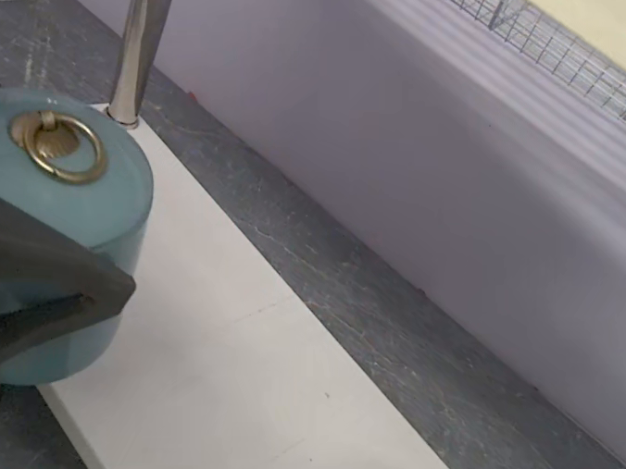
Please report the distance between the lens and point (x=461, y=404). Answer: 23.0 in.
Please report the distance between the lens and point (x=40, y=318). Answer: 7.1 in.
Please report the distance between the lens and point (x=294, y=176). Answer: 28.3 in.
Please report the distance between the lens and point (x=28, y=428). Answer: 14.4 in.
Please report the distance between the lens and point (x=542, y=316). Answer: 24.9 in.
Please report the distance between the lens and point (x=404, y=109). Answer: 25.3 in.
